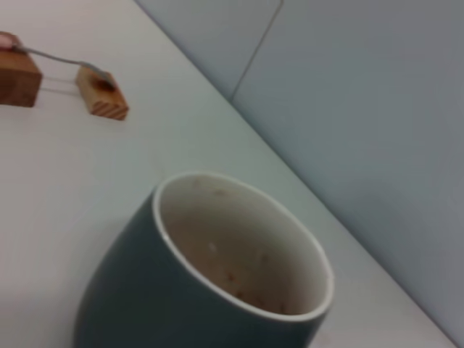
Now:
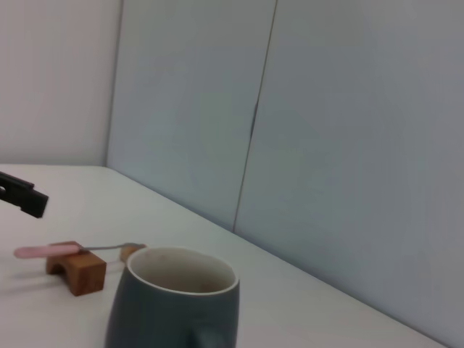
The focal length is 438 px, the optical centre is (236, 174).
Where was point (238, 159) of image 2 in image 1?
[264, 12]
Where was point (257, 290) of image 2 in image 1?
[229, 173]
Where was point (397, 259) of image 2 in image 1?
[407, 193]
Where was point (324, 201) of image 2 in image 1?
[348, 96]
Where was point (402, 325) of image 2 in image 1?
[381, 266]
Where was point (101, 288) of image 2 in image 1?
[31, 106]
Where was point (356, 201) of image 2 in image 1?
[388, 108]
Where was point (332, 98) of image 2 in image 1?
out of view
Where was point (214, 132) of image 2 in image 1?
out of view
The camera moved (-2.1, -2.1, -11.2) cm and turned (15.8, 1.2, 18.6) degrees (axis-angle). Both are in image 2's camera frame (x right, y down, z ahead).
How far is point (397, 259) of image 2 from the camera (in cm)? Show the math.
Match in image 1: (407, 193)
Lens distortion: small
Corrected for the turn = (407, 193) rotated by (-15.8, -1.2, -18.6) degrees = (419, 259)
Shift in x = 419 - 397 = 22 px
Pixels from centre = 419 - 236 = 183 px
Depth = (focal length * move right - pixels from centre * move ahead) / shift = (438 * (-2.1) - 183 * (-11.2)) / 22 = (-919.8 - (-2049.6)) / 22 = 1129.8 / 22 = 51.4 cm
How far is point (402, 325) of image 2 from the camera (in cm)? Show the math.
Match in image 1: (381, 266)
Lens distortion: small
Corrected for the turn = (381, 266) rotated by (-15.8, -1.2, -18.6) degrees = (427, 343)
Shift in x = 427 - 402 = 25 px
Pixels from centre = 427 - 236 = 191 px
Depth = (focal length * move right - pixels from centre * move ahead) / shift = (438 * (-2.1) - 191 * (-11.2)) / 25 = (-919.8 - (-2139.2)) / 25 = 1219.4 / 25 = 48.8 cm
